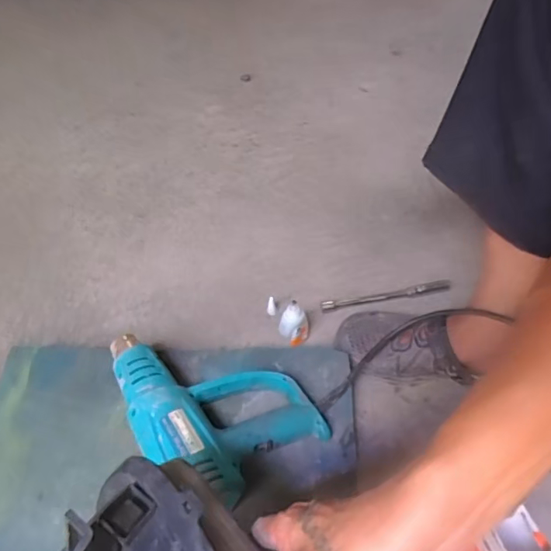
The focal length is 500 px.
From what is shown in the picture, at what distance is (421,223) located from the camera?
0.855m

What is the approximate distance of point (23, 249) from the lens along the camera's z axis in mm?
818

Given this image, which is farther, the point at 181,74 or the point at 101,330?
the point at 181,74

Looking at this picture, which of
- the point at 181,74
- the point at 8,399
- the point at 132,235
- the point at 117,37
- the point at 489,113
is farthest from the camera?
the point at 117,37

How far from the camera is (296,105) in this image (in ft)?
3.556

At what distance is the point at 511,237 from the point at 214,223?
1.568 ft

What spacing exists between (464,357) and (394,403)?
0.348ft

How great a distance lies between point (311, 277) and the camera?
78.0cm

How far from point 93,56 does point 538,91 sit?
3.655ft

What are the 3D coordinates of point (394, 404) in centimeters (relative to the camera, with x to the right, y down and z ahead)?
(15.4, 16.7, 64.6)

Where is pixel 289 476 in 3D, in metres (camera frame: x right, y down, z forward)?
(0.016, 0.228, 0.565)

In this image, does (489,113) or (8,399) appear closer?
(489,113)

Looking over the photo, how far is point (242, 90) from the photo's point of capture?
1118 millimetres

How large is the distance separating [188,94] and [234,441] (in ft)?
2.760

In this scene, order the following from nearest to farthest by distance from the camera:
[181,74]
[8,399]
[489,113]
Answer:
[489,113], [8,399], [181,74]

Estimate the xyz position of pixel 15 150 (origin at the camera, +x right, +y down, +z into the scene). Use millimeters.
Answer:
(-514, -246, 984)

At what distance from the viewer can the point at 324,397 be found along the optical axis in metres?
0.612

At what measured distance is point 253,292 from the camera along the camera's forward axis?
760mm

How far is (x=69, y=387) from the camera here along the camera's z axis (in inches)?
24.52

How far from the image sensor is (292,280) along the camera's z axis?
30.42 inches

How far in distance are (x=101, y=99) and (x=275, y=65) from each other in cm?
41.5

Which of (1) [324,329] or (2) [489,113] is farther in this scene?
(1) [324,329]

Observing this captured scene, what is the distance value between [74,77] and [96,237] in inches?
22.05
